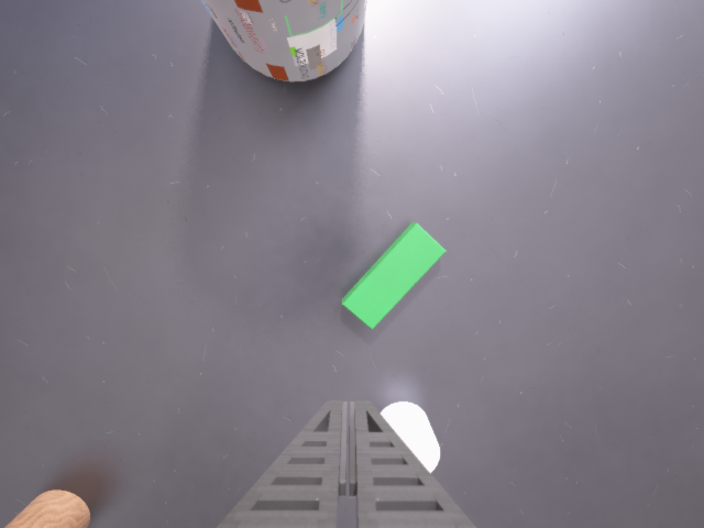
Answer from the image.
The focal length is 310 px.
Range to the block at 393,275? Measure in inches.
6.8 in.
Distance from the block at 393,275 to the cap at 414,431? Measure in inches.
3.5 in.
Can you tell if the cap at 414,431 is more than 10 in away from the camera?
No.
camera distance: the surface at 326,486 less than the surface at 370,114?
Yes.
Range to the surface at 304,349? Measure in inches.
7.5 in.
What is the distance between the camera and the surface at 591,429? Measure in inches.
8.2 in.
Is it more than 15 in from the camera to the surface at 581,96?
No.
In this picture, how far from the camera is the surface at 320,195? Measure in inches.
6.9 in.
